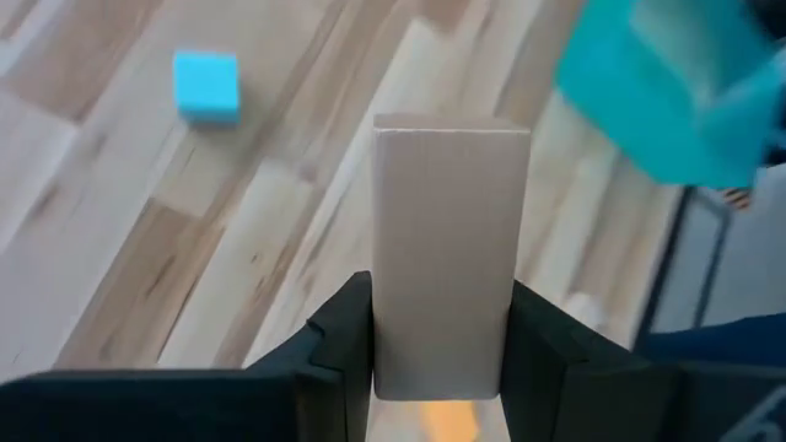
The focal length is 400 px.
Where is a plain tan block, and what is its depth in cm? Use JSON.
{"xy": [448, 247], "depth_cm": 7.9}
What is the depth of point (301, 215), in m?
0.26
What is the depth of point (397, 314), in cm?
8.4
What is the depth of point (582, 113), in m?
0.34
